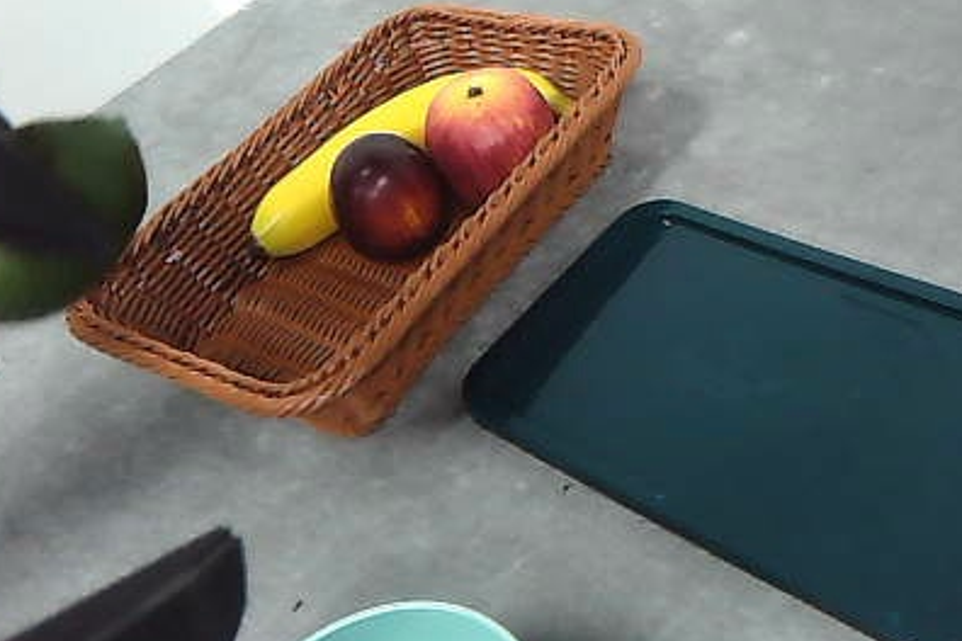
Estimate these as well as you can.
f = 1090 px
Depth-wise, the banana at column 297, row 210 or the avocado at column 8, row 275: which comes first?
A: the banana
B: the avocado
B: the avocado
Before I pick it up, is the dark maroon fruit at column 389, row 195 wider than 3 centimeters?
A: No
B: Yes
B: Yes
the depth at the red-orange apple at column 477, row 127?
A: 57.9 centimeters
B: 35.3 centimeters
A: 57.9 centimeters
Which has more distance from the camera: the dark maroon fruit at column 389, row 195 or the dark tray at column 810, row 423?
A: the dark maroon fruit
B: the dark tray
A: the dark maroon fruit
